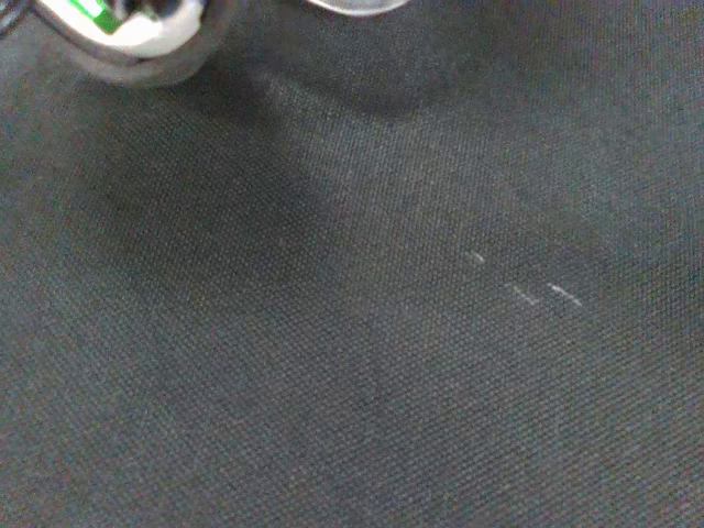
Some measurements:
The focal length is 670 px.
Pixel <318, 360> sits 0.10 m from the camera.
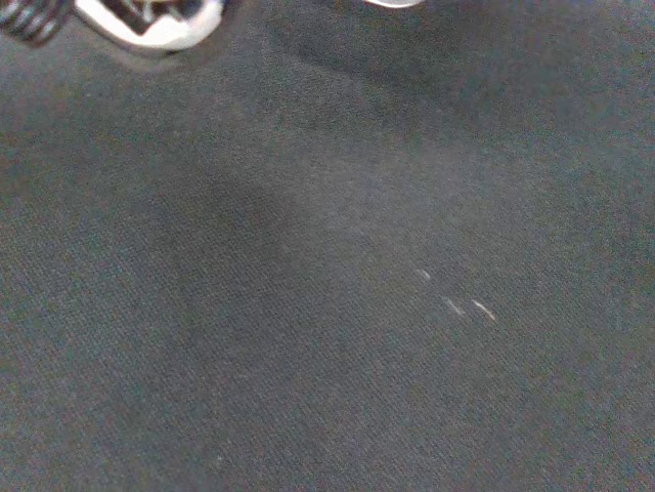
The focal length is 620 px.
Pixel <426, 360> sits 0.13 m from the camera.
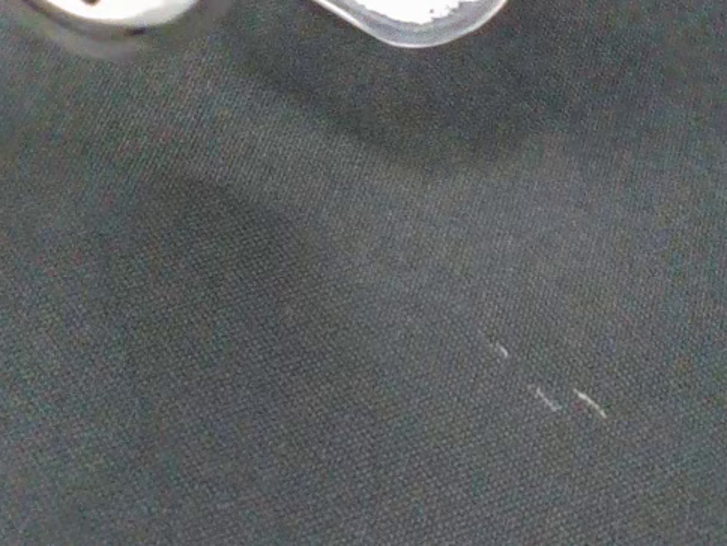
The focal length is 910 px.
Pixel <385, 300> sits 0.14 m from the camera.
